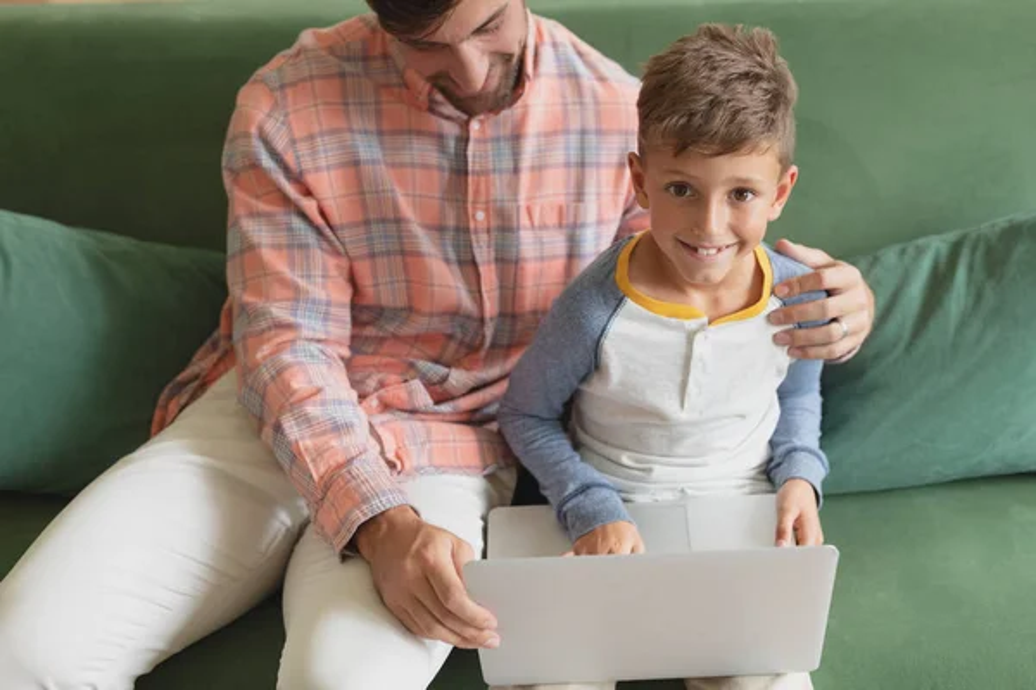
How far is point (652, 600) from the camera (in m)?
1.009
